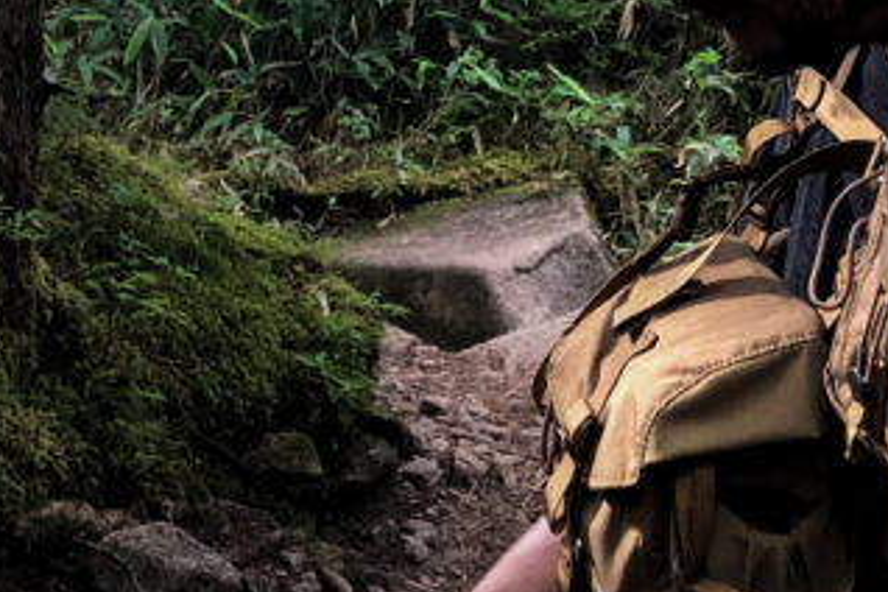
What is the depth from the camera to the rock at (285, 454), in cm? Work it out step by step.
Edges: (247, 461), (324, 466)
True span parallel to the image plane ≈ 23.7 cm
Span in pixels = √((324 − 247)² + (466 − 461)²) = 77 px
Focal length ≈ 1620 px
Distance = focal length × true span ÷ span in pixels = 1620 × 23.7 ÷ 77 = 498.6 cm
